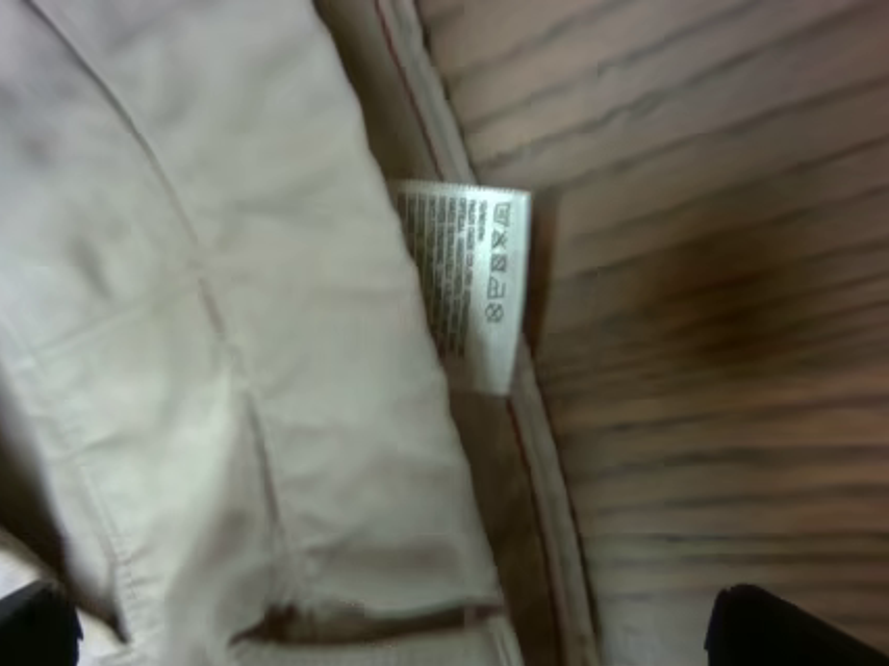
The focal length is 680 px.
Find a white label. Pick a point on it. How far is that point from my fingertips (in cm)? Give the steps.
Where the fingertips would meet: pixel (390, 619), depth ~ 9.5 cm
White label: pixel (465, 221), depth ~ 14.1 cm
Ahead = object depth - fingertip depth = 14.1 - 9.5 = 4.6 cm
Right of the fingertips ~ 1.6 cm
Down from the fingertips ~ -6.6 cm
Straight-line distance = sqrt(ahead**2 + right**2 + down**2) = sqrt(4.6**2 + 1.6**2 + (-6.6)**2) = 8.2 cm
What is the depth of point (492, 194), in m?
0.14
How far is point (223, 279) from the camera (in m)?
0.16
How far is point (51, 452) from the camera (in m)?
0.19
